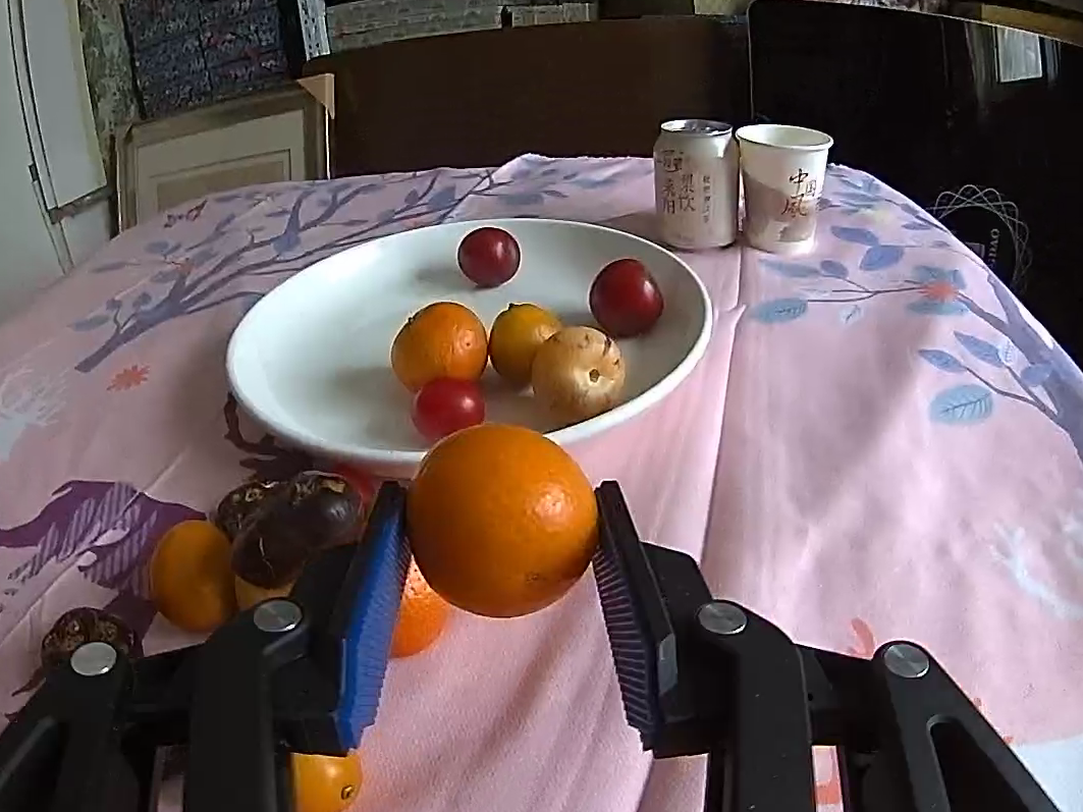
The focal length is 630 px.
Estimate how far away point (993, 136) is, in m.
0.889
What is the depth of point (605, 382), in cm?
26.7
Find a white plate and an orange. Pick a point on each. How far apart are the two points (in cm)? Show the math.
White plate: pixel (308, 357), depth ≈ 35.3 cm
Orange: pixel (500, 508), depth ≈ 10.2 cm
Offset across the image ≈ 11.4 cm
Depth offset = 35.3 - 10.2 = 25.1 cm
Total distance = √(offset across the image² + depth offset²) = √(11.4² + 25.1²) = 27.6 cm
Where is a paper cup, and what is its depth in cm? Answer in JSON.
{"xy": [783, 159], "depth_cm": 38.9}
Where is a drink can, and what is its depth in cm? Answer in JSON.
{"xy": [699, 177], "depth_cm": 42.2}
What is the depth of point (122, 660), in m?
0.063
